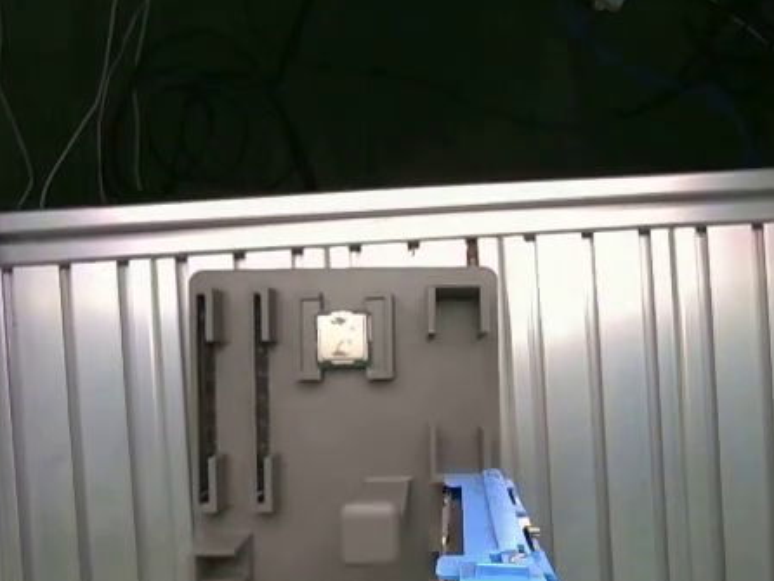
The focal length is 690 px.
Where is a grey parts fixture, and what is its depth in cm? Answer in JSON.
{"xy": [344, 460], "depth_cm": 46.6}
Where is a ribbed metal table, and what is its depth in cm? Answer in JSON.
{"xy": [733, 408], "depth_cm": 47.7}
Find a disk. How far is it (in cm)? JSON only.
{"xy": [488, 536], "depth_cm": 17.2}
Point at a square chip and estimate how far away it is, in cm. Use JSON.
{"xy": [341, 337], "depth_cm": 45.1}
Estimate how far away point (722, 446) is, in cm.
47.7
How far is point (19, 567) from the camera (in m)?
0.47
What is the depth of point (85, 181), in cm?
129.5
